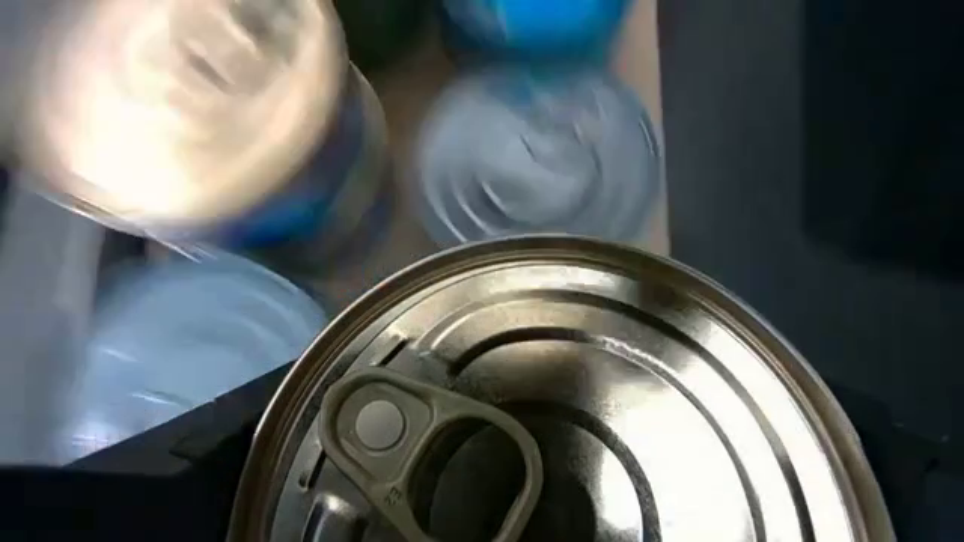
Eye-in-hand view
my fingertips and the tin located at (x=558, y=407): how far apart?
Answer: 3.3 cm
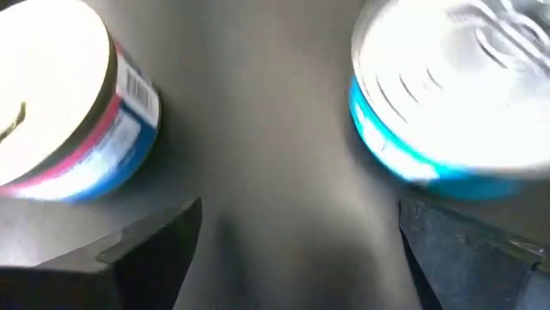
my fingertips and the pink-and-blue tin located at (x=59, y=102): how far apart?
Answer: 9.4 cm
